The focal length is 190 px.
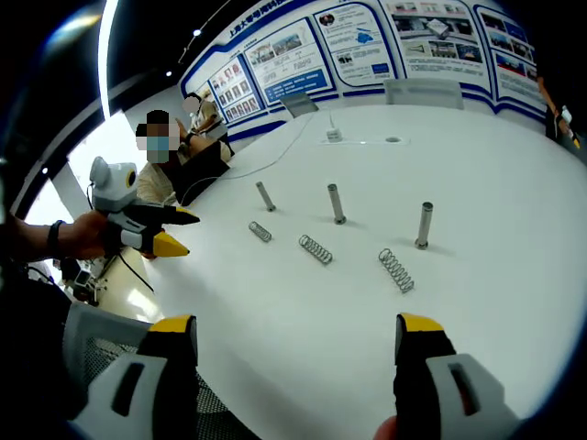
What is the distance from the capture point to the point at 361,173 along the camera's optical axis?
1.134ft

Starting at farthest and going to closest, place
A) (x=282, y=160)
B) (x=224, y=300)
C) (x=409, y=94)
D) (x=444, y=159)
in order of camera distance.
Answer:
1. (x=409, y=94)
2. (x=282, y=160)
3. (x=444, y=159)
4. (x=224, y=300)

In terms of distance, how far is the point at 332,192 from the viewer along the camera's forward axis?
0.235 metres

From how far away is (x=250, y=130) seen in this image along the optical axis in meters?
3.068

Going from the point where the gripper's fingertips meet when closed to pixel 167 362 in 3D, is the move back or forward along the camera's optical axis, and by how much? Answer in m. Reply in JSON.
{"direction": "back", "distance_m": 0.074}

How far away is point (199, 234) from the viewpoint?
38.4 cm

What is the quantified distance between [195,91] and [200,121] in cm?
224.9

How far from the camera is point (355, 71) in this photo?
1.513 m

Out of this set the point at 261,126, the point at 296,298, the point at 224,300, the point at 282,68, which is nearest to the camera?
the point at 296,298

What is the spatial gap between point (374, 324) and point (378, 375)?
50mm

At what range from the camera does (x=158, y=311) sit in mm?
1312

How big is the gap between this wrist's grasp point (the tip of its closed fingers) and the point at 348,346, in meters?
0.064

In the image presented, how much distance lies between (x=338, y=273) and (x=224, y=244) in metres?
0.210

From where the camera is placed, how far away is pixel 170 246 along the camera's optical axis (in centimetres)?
19.1

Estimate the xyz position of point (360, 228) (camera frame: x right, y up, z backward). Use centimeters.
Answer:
(8.4, -0.2, -24.5)

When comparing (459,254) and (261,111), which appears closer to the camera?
(459,254)

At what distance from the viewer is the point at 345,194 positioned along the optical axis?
312 mm

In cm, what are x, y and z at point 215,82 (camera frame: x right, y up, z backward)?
(-151.8, 266.2, -258.2)

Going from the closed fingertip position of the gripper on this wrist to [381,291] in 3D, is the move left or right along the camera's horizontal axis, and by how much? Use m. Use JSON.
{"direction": "right", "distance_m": 0.080}

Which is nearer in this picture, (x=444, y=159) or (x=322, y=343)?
(x=322, y=343)

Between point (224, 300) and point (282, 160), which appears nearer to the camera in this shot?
point (224, 300)

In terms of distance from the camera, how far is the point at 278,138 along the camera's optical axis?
771mm

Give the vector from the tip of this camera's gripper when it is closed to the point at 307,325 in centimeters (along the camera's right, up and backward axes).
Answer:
(0.6, -3.6, -4.8)

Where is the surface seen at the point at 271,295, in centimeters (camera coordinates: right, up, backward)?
(-3.0, -8.0, -21.4)

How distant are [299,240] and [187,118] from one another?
5.000 meters

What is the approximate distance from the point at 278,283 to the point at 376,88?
222.6 centimetres

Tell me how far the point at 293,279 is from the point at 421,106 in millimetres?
991
